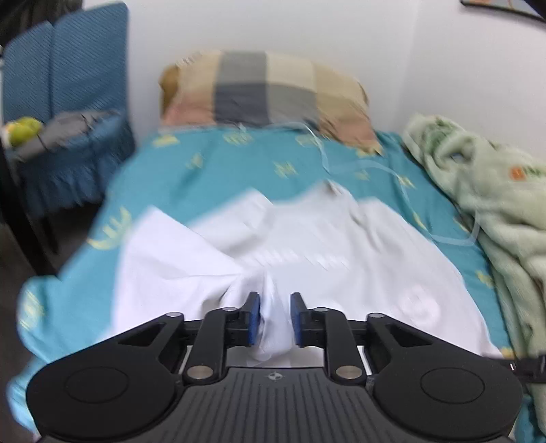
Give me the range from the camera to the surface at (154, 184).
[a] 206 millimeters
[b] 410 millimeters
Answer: [b]
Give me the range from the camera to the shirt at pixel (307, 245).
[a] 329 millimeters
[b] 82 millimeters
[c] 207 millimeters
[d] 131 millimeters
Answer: [a]
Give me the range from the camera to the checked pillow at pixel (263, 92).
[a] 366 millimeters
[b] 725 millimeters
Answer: [b]
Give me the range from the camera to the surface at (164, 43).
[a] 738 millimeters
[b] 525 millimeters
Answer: [a]
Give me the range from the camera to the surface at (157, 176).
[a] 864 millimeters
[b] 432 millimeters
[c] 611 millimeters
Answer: [b]
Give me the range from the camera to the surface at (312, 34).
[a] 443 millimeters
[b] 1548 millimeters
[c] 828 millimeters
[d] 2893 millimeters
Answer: [c]
